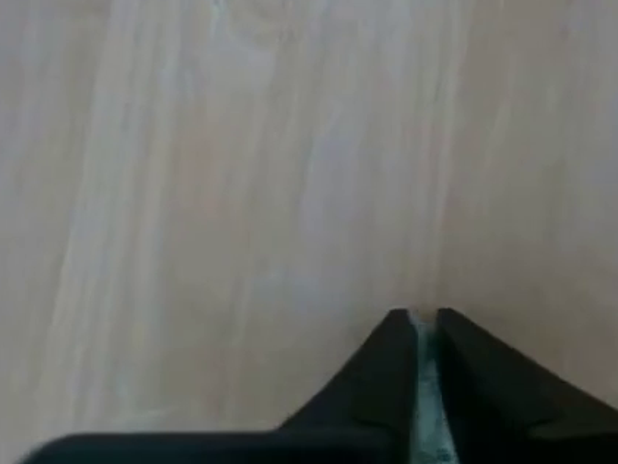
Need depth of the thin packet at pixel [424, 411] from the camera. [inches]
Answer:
Roughly 3.6 inches from the viewpoint.
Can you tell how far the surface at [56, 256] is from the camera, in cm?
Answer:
11.3 centimetres.
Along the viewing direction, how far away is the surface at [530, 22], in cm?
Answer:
I'd estimate 9.5 centimetres.
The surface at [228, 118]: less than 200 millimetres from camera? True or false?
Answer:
true
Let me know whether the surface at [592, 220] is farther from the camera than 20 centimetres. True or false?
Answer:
false
